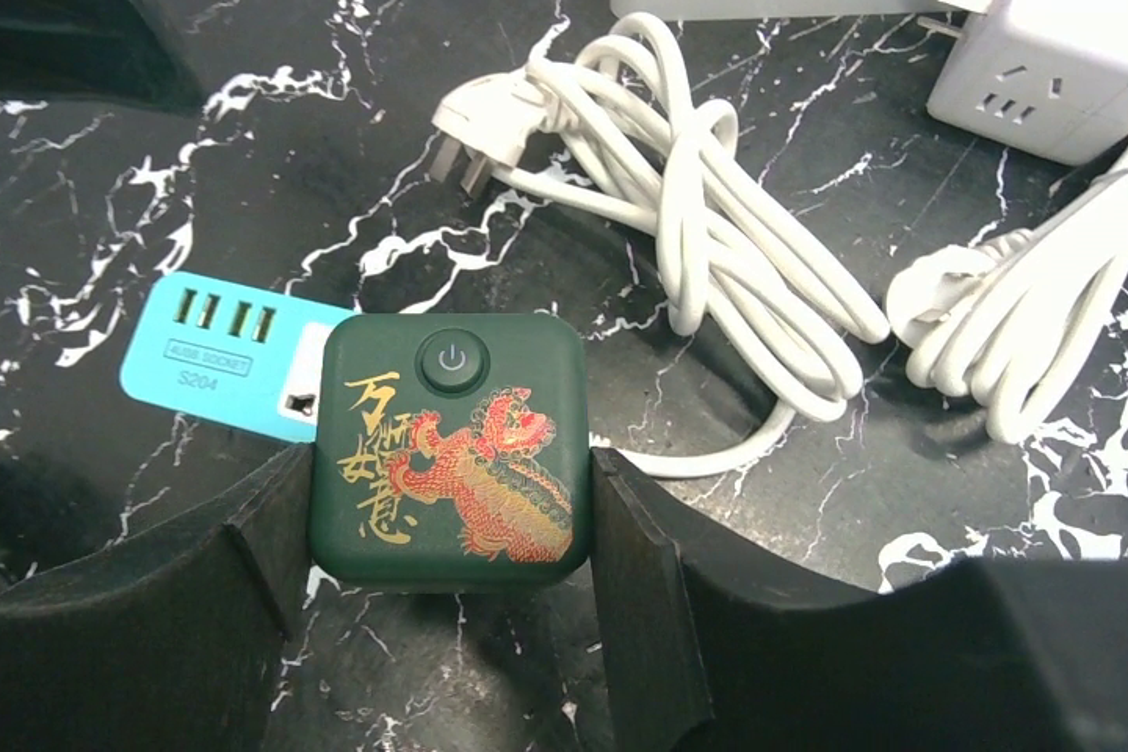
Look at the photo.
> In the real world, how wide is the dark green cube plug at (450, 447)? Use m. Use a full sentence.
The physical width of the dark green cube plug at (450, 447) comes out to 0.054 m.
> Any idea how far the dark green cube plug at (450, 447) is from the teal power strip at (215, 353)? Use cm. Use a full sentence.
The Euclidean distance from the dark green cube plug at (450, 447) to the teal power strip at (215, 353) measures 13.4 cm.
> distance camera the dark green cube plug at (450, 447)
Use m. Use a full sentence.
Measured from the camera, the dark green cube plug at (450, 447) is 0.135 m away.
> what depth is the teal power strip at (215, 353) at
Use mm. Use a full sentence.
Looking through the camera, the teal power strip at (215, 353) is about 235 mm away.
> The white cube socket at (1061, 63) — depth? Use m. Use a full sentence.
In camera coordinates, the white cube socket at (1061, 63) has a depth of 0.210 m.
